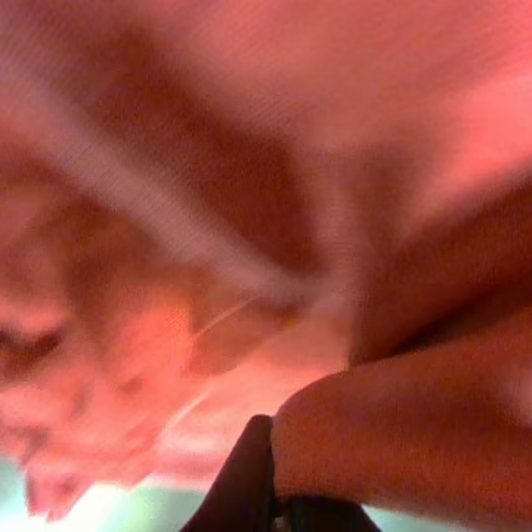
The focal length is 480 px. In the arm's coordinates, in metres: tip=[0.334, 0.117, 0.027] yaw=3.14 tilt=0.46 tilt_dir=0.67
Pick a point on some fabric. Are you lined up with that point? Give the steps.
Fabric: pixel (138, 185)
Where the gripper would land: (324, 333)
Error right in the picture ~ -0.041 m
Error up in the picture ~ 0.035 m
Picture right, in the arm's axes = (cos(yaw), sin(yaw)) = (cos(3.14), sin(3.14)) = (-1.000, 0.002)
Picture up, in the arm's axes = (-sin(yaw), cos(yaw)) = (-0.002, -1.000)
Move = error right * picture right + error up * picture up = -0.041 * (-1.000, 0.002) + 0.035 * (-0.002, -1.000) = (0.041, -0.035) m
Target = tip + move = (0.334, 0.117) + (0.041, -0.035) = (0.375, 0.082) m
Length of the move = sqrt(0.041**2 + (-0.035)**2) = 0.054 m
Lined up (within 0.02 m)? 0.054 >= 0.02, so no
